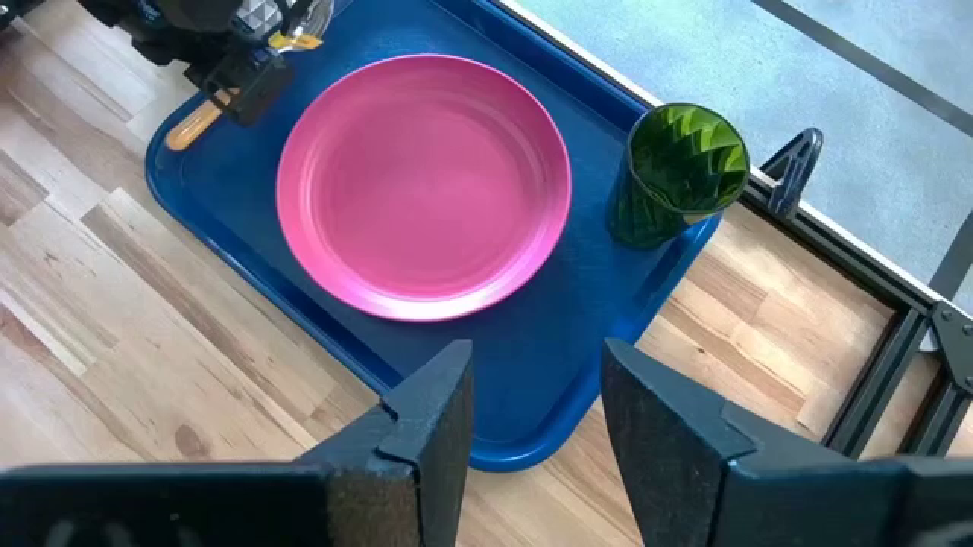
If the gripper were moved to the right, would it end up farther from the green cup? Write 1 for yes and 0 for no.
0

If you use the pink plate @ (423, 175) as a reference, is the green cup on the left or the right in the photo?
right

